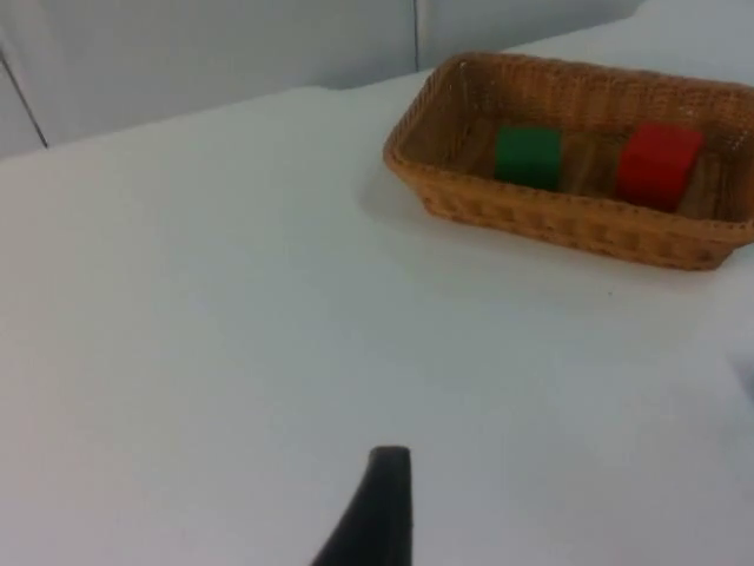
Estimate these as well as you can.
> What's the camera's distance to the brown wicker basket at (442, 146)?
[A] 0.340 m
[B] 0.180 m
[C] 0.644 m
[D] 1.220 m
C
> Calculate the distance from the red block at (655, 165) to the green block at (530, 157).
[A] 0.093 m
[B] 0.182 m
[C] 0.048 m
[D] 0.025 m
A
